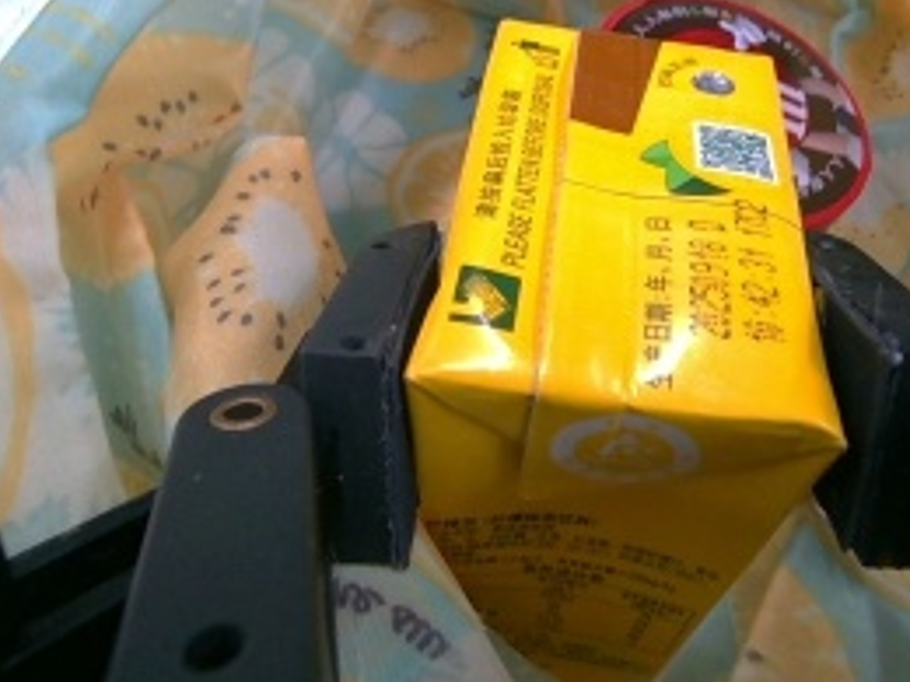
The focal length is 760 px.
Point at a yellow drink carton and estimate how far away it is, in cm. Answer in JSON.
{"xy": [624, 421], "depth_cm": 7.7}
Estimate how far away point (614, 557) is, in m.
0.094
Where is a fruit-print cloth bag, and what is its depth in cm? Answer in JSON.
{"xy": [57, 225], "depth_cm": 9.2}
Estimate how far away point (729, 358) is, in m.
0.079
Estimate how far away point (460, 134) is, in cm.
22.8
